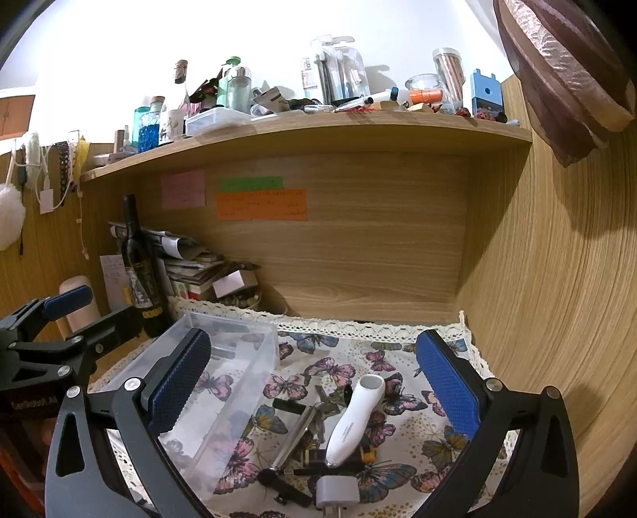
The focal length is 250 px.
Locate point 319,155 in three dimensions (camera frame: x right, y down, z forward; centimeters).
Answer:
(1.4, -20.6, 43.4)

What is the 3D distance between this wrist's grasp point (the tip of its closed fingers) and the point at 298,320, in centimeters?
33.2

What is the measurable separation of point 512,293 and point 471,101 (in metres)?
0.258

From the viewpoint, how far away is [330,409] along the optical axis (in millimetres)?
282

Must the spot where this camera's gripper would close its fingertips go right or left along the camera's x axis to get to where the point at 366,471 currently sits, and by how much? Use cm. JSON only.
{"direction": "right", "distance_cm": 5.6}

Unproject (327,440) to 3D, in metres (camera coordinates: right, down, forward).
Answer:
(0.017, 0.206, 0.233)

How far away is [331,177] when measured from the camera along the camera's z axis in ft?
1.455

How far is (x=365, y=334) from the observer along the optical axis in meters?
0.429

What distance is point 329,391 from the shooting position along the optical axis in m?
0.315

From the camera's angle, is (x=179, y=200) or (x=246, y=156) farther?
(x=179, y=200)

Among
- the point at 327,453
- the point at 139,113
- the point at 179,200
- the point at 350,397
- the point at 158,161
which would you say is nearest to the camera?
the point at 327,453

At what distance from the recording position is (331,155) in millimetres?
429

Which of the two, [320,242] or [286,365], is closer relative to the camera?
[286,365]

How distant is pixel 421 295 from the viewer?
0.472m

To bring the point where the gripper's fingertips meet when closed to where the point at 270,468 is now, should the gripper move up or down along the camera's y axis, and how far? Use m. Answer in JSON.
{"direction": "down", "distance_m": 0.177}

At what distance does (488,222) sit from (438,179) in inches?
5.28

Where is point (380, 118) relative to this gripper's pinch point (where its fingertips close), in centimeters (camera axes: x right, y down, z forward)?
(6.6, -18.0, 7.7)

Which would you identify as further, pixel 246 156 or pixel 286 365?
pixel 246 156

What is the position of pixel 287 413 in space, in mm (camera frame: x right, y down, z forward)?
(-32, 192, 274)

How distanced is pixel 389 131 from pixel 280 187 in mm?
278

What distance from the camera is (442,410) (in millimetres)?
251

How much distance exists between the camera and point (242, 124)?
0.237 meters

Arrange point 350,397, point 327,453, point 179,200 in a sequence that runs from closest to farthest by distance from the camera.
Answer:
point 327,453
point 350,397
point 179,200

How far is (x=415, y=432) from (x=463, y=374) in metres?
0.238

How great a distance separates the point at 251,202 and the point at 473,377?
1.623 feet

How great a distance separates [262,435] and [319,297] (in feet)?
1.065

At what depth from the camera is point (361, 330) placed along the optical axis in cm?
43.2
